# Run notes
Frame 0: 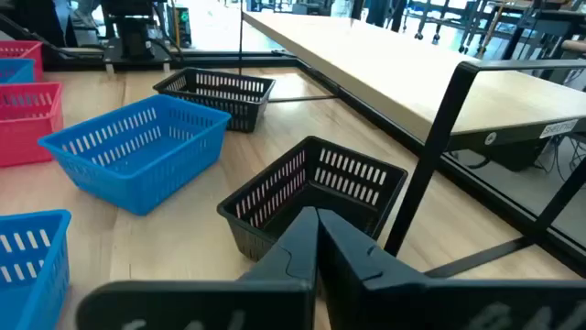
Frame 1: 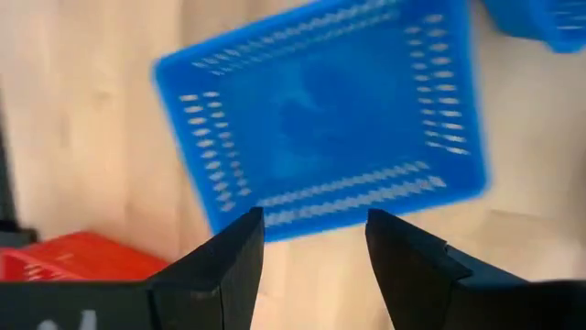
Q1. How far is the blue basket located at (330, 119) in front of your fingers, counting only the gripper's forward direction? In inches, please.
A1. 4.0 inches from the fingertips.

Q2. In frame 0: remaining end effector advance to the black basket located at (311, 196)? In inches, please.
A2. Estimated 8.0 inches.

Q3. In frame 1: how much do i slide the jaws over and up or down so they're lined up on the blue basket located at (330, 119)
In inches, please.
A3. I'd say 0.6 inches right and 0.6 inches up.

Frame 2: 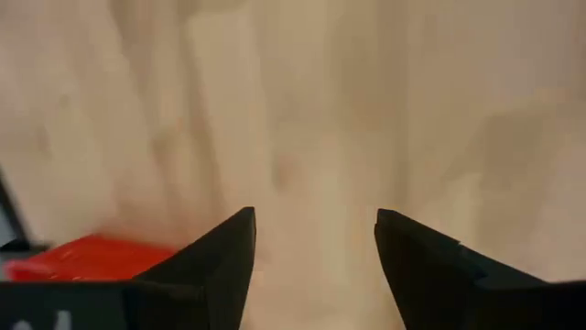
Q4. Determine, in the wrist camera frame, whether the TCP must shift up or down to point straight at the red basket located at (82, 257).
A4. I'd say down.

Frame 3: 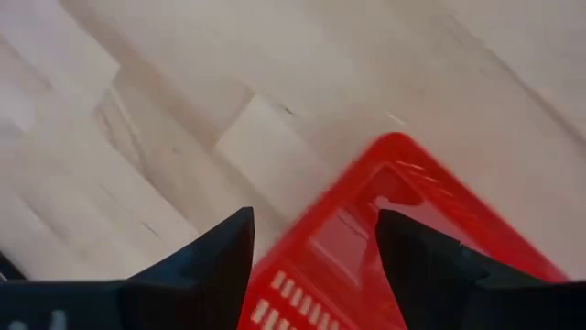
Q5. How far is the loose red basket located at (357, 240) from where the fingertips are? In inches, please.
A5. Estimated at 2.5 inches.

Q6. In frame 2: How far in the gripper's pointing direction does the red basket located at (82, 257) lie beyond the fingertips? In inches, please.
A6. About 3.6 inches, forward only.

